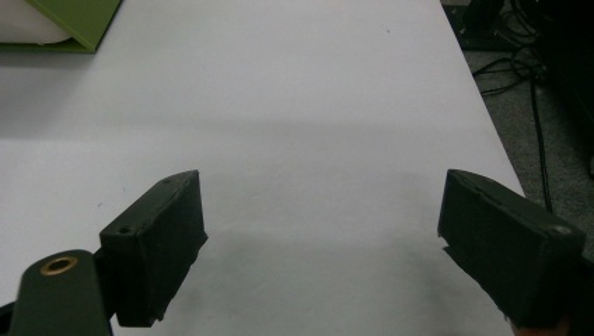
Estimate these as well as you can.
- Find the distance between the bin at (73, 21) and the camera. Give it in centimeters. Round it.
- 15 cm or so.
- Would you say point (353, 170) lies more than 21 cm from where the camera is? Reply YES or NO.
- NO
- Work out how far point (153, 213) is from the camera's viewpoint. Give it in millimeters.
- Roughly 68 mm.
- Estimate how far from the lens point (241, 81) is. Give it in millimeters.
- Around 157 mm.
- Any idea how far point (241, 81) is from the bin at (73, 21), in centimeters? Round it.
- It's about 9 cm.
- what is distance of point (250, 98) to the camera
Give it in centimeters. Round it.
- The camera is 15 cm from point (250, 98).
